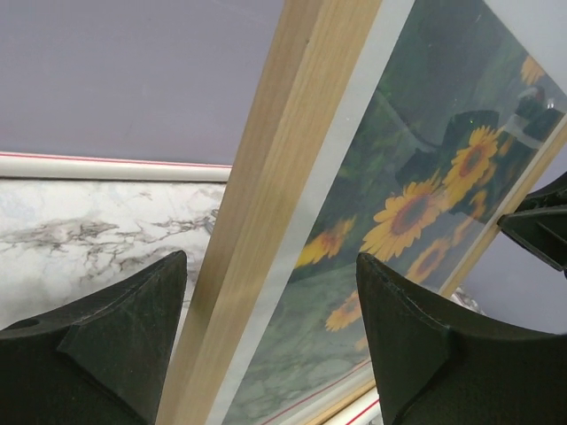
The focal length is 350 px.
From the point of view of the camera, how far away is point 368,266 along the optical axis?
12.8 centimetres

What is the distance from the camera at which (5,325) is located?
28.2cm

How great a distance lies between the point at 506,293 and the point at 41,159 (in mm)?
845

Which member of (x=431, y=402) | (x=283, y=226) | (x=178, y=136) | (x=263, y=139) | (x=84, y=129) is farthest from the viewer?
(x=178, y=136)

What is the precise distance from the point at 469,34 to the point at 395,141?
0.053 m

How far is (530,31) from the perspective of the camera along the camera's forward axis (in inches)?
6.95

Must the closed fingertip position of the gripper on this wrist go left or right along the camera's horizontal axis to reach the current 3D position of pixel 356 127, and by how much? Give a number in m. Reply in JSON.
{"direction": "right", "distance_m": 0.034}

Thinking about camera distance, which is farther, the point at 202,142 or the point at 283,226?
the point at 202,142

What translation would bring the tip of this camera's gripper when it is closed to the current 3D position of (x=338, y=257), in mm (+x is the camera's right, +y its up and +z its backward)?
(34, -2, -33)

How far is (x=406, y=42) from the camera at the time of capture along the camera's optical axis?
0.125 metres

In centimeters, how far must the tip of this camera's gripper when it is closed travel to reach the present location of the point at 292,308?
4.5

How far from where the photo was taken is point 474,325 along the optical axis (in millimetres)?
73

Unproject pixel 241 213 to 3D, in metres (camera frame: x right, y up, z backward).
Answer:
(-0.016, 0.001, -0.125)

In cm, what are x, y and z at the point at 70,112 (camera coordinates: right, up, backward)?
(-23.3, 11.2, -37.0)

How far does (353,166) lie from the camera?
0.147 metres

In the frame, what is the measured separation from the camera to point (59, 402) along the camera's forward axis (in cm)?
6.7

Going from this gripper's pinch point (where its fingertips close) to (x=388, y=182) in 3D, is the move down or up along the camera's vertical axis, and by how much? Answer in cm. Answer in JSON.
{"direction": "up", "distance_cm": 3.6}

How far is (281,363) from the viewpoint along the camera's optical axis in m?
0.213

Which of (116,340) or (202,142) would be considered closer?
(116,340)

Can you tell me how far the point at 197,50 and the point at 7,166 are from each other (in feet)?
0.766

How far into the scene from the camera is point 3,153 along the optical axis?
35.5cm

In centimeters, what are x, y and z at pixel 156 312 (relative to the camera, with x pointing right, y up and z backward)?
(-4.3, -3.2, -11.4)

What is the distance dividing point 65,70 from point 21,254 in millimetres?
182

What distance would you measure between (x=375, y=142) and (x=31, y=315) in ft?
1.051

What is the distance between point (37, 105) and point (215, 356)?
34.0 cm

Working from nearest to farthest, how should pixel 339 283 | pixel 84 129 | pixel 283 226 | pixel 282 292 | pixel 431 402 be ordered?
pixel 431 402
pixel 283 226
pixel 282 292
pixel 339 283
pixel 84 129

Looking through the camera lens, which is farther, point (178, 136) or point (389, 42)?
point (178, 136)
